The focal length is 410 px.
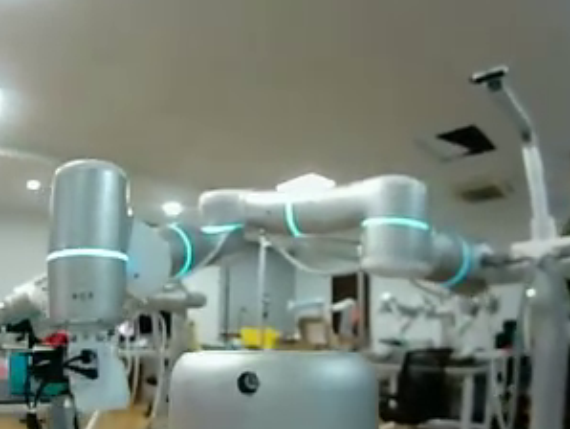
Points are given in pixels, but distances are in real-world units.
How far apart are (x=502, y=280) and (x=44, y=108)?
3.214 meters

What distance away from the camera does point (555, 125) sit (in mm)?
2627

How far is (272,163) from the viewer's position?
154.35 inches

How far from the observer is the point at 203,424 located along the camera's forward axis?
70 millimetres

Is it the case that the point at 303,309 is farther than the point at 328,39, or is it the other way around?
the point at 303,309

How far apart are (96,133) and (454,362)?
344.9 centimetres

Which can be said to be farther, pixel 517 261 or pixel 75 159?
pixel 75 159

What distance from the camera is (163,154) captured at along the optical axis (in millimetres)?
3696

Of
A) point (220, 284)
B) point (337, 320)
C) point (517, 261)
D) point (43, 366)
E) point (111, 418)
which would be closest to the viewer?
point (43, 366)

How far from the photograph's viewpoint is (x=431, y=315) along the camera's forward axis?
340.1 cm

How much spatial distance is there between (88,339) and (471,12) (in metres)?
2.185

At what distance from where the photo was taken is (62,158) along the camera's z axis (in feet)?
11.920

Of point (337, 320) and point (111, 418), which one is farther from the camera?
point (337, 320)

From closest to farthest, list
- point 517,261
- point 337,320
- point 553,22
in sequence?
point 517,261, point 553,22, point 337,320

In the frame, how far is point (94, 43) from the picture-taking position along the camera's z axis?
2.129 m

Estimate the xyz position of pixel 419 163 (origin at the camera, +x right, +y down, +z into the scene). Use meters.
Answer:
(1.276, -0.514, 3.722)

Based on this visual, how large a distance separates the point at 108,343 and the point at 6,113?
10.803 feet

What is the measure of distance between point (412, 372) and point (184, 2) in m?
2.675

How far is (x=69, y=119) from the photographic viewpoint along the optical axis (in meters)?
2.979

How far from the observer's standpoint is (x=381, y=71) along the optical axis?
2.431 m

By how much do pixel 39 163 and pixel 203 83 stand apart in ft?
6.737

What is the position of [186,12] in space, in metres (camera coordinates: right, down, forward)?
(-0.518, -1.118, 1.972)

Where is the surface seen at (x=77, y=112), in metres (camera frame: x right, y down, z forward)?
(-1.621, -0.875, 2.865)
